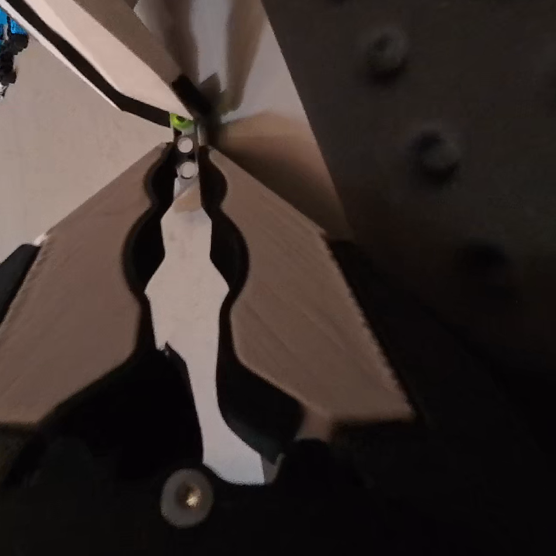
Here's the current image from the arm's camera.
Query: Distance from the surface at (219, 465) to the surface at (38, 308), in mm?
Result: 105 mm
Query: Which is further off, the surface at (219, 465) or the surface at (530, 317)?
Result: The surface at (219, 465)
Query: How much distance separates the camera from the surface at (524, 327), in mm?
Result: 82 mm
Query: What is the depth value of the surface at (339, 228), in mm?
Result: 122 mm
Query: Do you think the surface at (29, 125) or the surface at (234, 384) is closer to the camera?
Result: The surface at (234, 384)
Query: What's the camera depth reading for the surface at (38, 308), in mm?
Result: 75 mm
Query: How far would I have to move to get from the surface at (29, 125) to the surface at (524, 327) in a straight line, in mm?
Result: 263 mm
